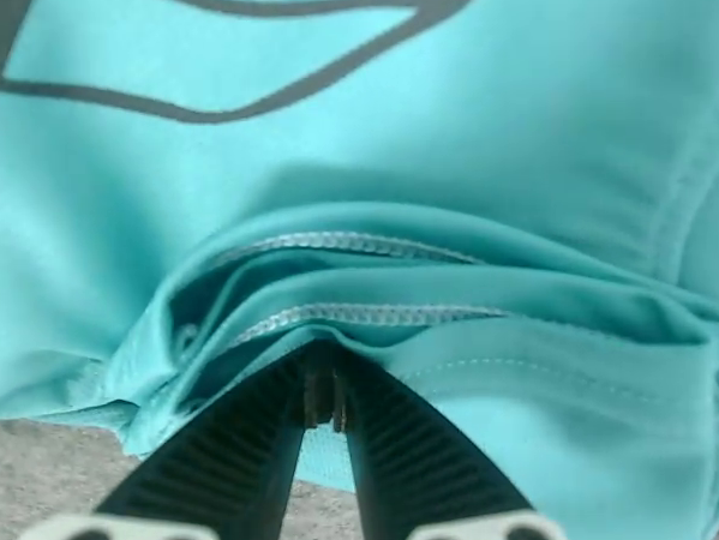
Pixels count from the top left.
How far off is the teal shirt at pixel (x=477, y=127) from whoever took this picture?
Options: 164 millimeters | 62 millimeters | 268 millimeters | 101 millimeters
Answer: 101 millimeters
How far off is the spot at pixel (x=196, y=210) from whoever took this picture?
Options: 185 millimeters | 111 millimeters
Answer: 111 millimeters
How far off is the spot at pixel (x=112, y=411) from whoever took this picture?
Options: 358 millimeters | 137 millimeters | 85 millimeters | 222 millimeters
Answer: 137 millimeters
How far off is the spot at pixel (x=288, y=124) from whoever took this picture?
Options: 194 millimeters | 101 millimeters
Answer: 101 millimeters
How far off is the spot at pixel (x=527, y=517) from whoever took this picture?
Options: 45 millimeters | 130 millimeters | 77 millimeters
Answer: 77 millimeters
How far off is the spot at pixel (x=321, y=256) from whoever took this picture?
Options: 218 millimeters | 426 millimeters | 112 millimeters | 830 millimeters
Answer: 112 millimeters
